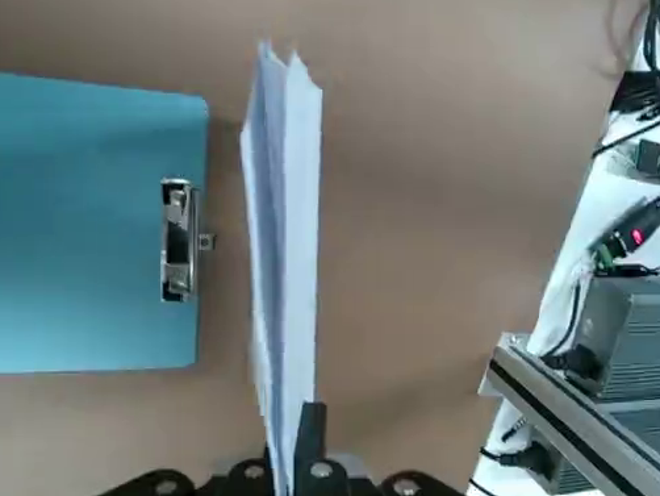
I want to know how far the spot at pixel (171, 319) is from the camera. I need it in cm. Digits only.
41.6
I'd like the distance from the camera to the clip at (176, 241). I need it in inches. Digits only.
15.7
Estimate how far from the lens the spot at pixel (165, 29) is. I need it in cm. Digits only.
35.4
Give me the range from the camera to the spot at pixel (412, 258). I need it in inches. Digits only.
18.4
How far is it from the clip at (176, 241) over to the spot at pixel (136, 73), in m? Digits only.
0.124
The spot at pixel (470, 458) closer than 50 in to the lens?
yes
